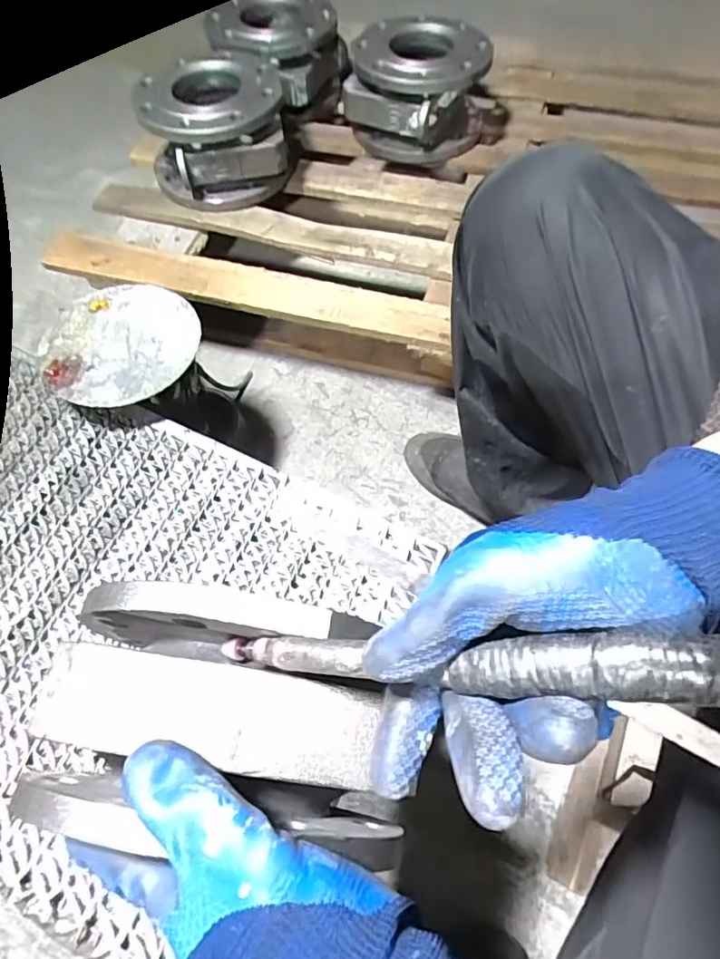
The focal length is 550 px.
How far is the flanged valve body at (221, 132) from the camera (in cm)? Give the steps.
Endpoints: (132, 104), (282, 104)
Real size ~ 21.4 cm
Size in pixels = 282 - 132 = 150 px
Distance from the camera = focal length * real size / size in pixels = 550 * 21.4 / 150 = 78.5 cm
